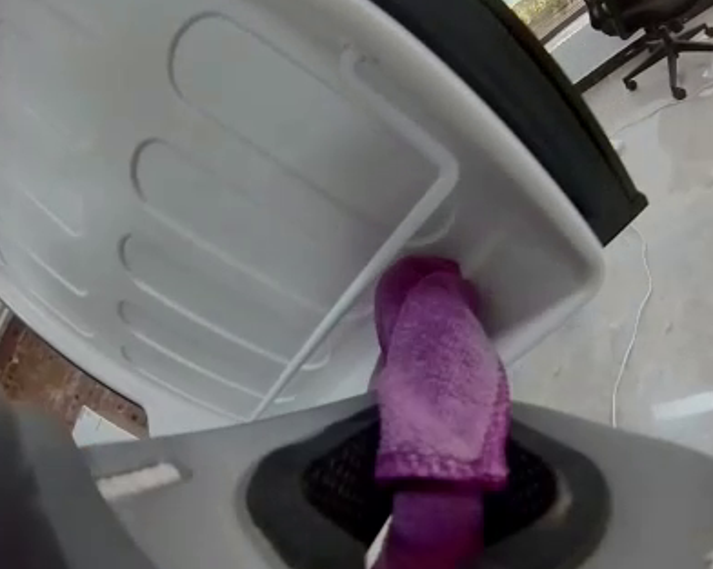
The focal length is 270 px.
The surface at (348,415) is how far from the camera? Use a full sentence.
The surface at (348,415) has a depth from the camera of 88 mm.
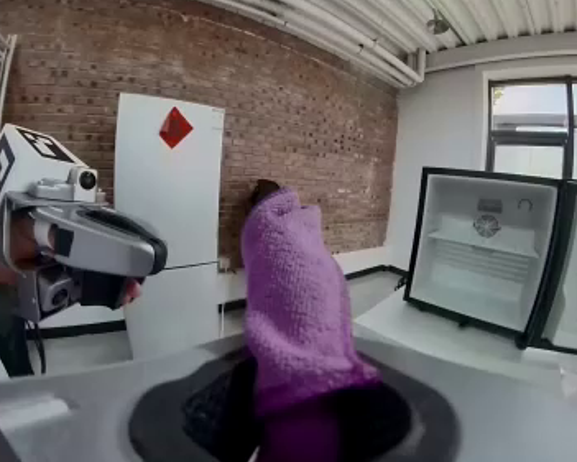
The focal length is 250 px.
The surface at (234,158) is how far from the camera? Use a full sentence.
The surface at (234,158) has a depth from the camera of 1759 mm.
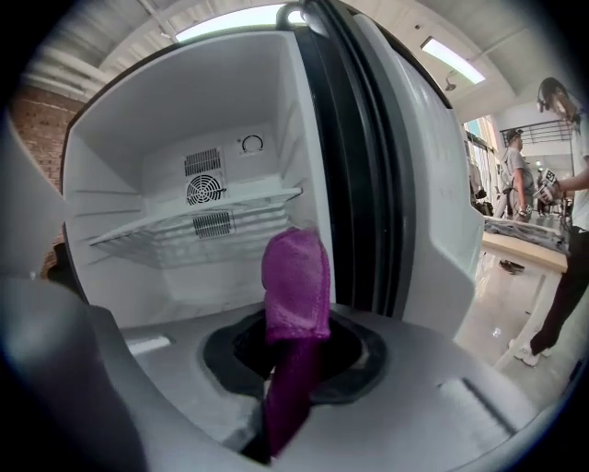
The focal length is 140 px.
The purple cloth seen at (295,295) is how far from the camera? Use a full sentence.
The purple cloth seen at (295,295) has a depth from the camera of 81 mm.
